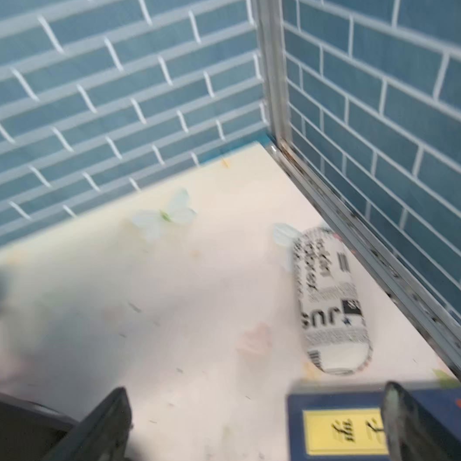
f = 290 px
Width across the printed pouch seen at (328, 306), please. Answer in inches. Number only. 2.4
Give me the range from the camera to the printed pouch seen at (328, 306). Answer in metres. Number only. 0.311
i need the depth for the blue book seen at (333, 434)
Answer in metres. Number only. 0.259
